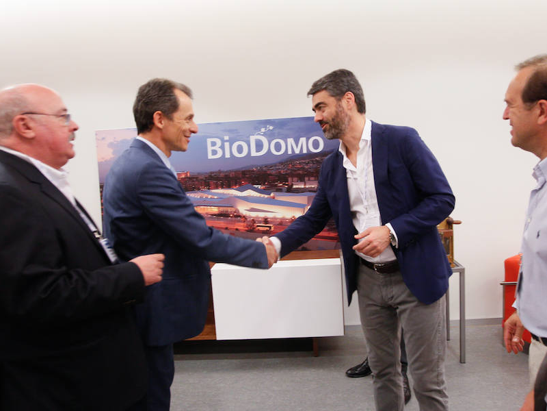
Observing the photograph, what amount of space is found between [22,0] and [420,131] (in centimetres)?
381

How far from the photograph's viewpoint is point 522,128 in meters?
1.35

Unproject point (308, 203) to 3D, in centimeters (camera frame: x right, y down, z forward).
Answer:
(32, -2, 389)

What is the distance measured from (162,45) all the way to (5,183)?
300cm

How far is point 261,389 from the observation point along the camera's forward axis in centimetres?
306

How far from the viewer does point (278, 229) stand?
3.94m

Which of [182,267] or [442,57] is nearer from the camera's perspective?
[182,267]

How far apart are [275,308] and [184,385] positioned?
2.90 feet

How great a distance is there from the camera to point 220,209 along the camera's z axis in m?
3.97

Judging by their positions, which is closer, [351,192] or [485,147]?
[351,192]

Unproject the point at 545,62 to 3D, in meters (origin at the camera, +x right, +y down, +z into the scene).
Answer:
(0.85, -0.44, 1.28)

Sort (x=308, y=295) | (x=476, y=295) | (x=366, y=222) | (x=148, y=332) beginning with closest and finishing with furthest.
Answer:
(x=148, y=332)
(x=366, y=222)
(x=308, y=295)
(x=476, y=295)

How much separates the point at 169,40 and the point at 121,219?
8.79ft

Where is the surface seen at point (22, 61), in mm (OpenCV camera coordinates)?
(-2331, -1340, 3975)

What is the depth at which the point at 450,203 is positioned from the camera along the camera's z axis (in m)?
1.93

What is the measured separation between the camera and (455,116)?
377cm

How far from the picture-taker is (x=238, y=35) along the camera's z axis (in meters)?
3.82

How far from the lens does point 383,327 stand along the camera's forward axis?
6.82ft

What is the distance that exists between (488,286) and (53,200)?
150 inches

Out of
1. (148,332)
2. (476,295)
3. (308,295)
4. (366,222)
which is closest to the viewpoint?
(148,332)

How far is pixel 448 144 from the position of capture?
3795mm

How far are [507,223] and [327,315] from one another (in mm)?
1947

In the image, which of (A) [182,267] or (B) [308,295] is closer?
(A) [182,267]
